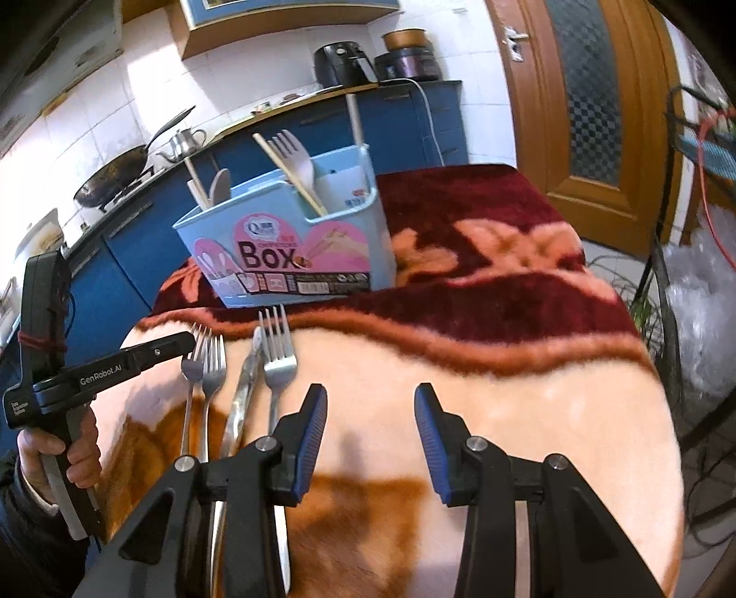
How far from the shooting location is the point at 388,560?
3.58 inches

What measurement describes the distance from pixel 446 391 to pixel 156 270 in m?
0.817

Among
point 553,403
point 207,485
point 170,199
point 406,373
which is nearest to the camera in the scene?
point 207,485

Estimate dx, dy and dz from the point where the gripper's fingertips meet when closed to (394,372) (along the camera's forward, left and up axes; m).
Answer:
(0.037, -0.014, 0.004)

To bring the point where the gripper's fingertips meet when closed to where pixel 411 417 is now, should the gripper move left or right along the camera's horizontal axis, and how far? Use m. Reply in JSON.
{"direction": "right", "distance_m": 0.022}

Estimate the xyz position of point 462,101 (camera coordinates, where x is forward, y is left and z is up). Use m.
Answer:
(1.095, -0.487, 1.139)

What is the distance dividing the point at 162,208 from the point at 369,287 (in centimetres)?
70.4

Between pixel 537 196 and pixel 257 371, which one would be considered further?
pixel 537 196

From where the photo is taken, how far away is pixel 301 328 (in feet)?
0.715

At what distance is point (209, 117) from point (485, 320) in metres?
1.359

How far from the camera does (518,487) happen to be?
6.3 centimetres

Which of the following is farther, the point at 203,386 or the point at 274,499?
the point at 203,386

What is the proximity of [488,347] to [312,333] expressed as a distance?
0.411 ft

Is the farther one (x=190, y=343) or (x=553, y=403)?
(x=190, y=343)

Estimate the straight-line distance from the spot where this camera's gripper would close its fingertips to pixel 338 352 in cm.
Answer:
6.6

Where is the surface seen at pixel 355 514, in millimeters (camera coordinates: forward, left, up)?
(112, 6, -94)

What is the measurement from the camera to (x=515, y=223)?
0.246 meters

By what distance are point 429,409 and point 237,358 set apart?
0.565ft

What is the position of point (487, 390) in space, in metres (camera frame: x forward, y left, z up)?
(0.141, -0.065, -0.039)

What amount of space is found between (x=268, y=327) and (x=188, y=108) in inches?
35.74

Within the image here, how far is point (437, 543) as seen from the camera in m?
0.092

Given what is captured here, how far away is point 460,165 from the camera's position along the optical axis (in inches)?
16.29

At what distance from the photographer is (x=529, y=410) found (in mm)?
125

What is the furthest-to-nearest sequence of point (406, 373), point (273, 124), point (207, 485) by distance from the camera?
1. point (273, 124)
2. point (406, 373)
3. point (207, 485)

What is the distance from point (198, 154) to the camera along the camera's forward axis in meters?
0.563

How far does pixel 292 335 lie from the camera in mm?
215

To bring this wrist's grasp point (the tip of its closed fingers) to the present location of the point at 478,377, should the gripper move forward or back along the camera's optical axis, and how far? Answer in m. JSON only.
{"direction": "forward", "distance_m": 0.019}
